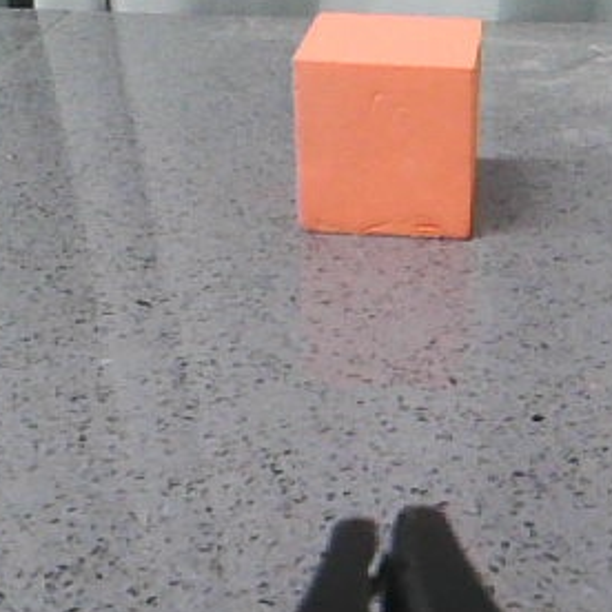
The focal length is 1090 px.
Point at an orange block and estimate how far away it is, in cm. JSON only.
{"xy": [384, 85], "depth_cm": 34.8}
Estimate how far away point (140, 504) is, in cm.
24.6
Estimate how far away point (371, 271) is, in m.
0.352
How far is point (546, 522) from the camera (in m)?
0.243
